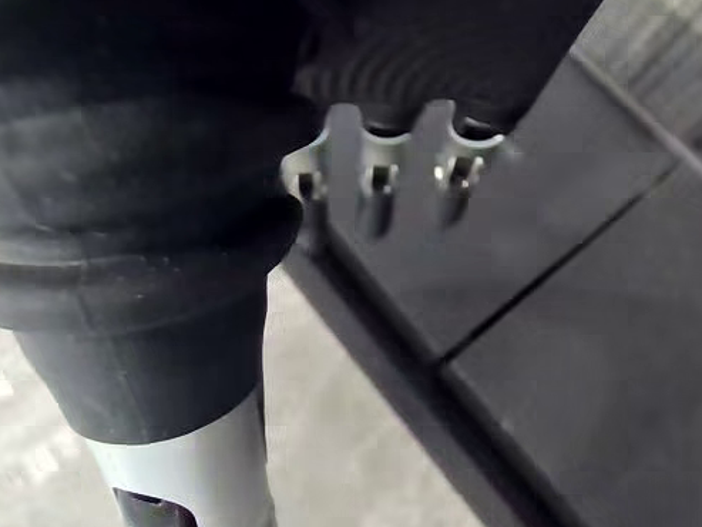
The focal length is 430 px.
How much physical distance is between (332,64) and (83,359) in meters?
0.058

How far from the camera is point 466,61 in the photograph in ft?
0.263

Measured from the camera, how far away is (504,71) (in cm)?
8.5

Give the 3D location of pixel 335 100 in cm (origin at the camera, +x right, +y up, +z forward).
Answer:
(-0.3, 3.2, 8.6)

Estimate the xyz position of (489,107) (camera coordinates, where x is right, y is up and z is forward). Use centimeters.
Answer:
(3.1, 3.5, 10.0)

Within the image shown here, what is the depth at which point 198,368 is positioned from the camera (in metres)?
0.057

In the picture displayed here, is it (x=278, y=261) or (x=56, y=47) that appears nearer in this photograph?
(x=56, y=47)

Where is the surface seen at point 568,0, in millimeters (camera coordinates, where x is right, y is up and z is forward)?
(34, 41, 69)

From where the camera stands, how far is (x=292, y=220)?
0.209ft

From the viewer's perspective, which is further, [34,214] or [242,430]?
[242,430]

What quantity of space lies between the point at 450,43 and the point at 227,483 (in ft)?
0.266

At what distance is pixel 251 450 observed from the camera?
0.229 ft

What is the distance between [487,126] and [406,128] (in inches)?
1.07

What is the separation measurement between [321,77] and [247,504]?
7.5cm

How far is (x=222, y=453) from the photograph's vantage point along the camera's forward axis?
0.211 feet

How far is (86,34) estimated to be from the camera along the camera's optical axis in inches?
1.52

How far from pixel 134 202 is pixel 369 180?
0.410ft

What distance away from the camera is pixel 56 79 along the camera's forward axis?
0.129 ft

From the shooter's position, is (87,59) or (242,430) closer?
(87,59)

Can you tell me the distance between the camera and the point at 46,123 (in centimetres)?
4.0
